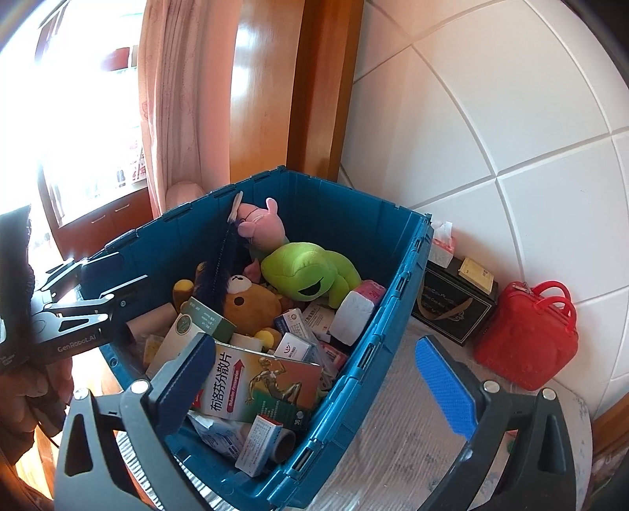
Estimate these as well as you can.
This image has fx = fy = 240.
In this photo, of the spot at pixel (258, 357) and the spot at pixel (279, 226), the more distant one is the spot at pixel (279, 226).
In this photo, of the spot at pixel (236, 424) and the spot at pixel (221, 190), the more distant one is the spot at pixel (221, 190).
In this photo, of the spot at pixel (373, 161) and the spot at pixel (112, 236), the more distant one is the spot at pixel (112, 236).
